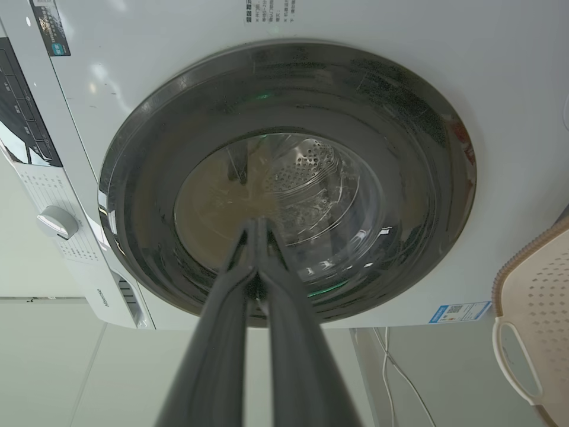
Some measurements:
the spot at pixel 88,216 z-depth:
422 millimetres
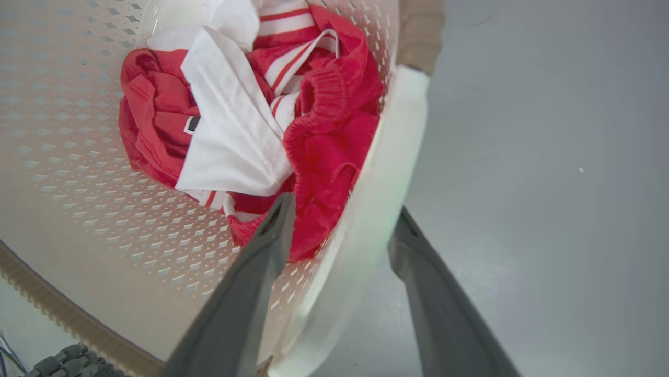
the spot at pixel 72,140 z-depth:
244 millimetres
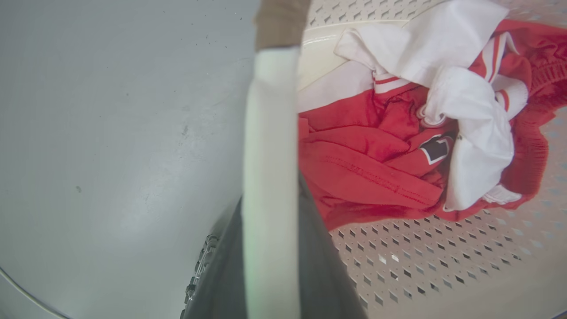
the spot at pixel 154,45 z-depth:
381 millimetres
